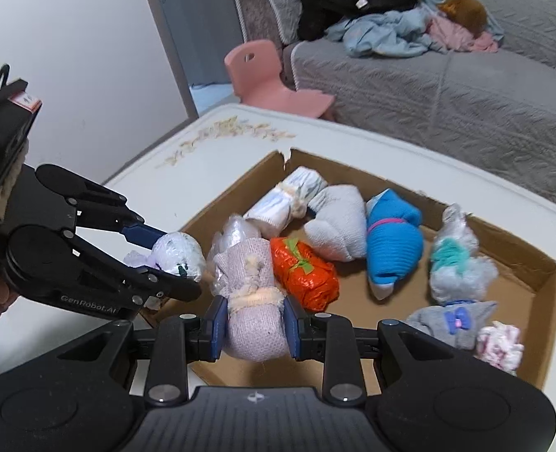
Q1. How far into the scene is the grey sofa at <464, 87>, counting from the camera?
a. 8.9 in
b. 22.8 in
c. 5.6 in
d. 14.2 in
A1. b.

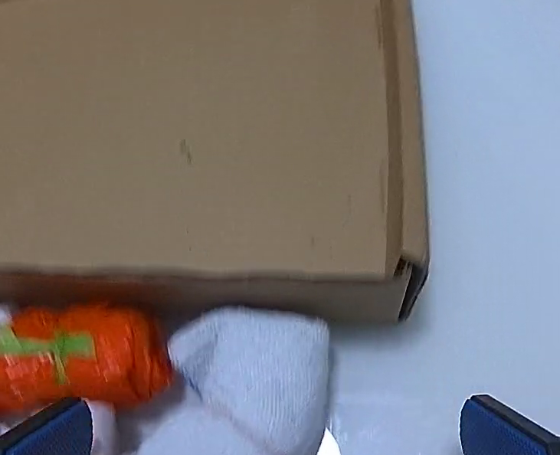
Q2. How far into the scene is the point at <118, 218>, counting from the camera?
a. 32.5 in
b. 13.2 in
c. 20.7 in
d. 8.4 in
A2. d.

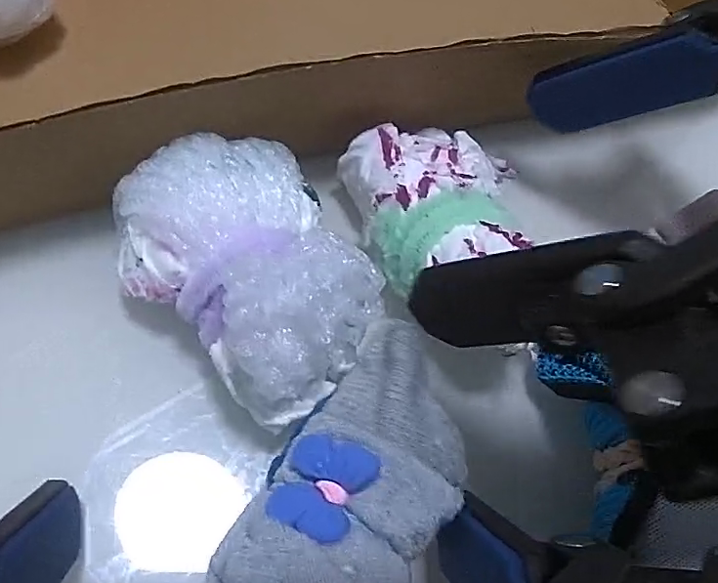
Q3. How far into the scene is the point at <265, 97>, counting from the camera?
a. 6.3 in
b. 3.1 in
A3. a.

